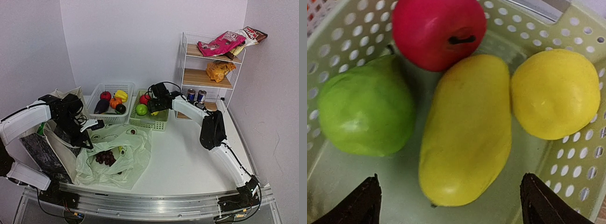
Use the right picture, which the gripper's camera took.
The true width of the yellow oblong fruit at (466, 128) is 6.0 centimetres.
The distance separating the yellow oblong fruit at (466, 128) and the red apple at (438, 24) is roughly 7.0 centimetres.
